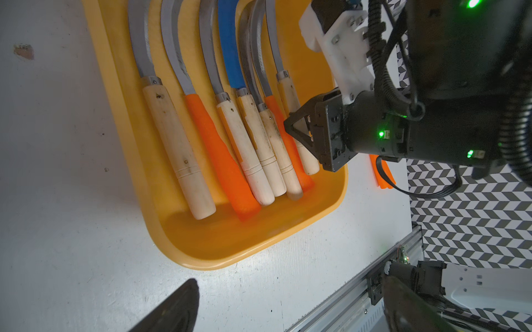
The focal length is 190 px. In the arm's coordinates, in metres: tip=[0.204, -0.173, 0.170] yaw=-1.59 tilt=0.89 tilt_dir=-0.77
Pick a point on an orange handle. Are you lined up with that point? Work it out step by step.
Orange handle: at (233, 182)
Spot straight below the gripper: (191, 237)
Offset right in the picture ≈ 0.038 m
Offset up in the picture ≈ 0.058 m
Picture right, in the arm's axes = (cos(yaw), sin(yaw)) = (cos(-1.59), sin(-1.59)) = (-0.019, -1.000)
Picture up, in the arm's axes = (-sin(yaw), cos(yaw)) = (1.000, -0.019)
Move = offset right × picture right + offset up × picture up = 0.038 × (-0.019, -1.000) + 0.058 × (1.000, -0.019) = (0.057, -0.039) m
New position = tip + move = (0.204, -0.173) + (0.057, -0.039) = (0.261, -0.212) m
Distance to move = √(0.057² + (-0.039)²) = 0.069 m
Lined up (within 0.02 m)? 0.069 ≥ 0.02, so no
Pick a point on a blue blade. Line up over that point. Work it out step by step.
Blue blade: at (226, 18)
Spot straight below the gripper: (191, 237)
Offset right in the picture ≈ 0.017 m
Offset up in the picture ≈ 0.245 m
Picture right, in the arm's axes = (cos(yaw), sin(yaw)) = (cos(-1.59), sin(-1.59)) = (-0.019, -1.000)
Picture up, in the arm's axes = (-sin(yaw), cos(yaw)) = (1.000, -0.019)
Move = offset right × picture right + offset up × picture up = 0.017 × (-0.019, -1.000) + 0.245 × (1.000, -0.019) = (0.245, -0.022) m
New position = tip + move = (0.204, -0.173) + (0.245, -0.022) = (0.449, -0.195) m
Distance to move = √(0.245² + (-0.022)²) = 0.246 m
Lined up already (within 0.02 m)? 0.246 ≥ 0.02, so no
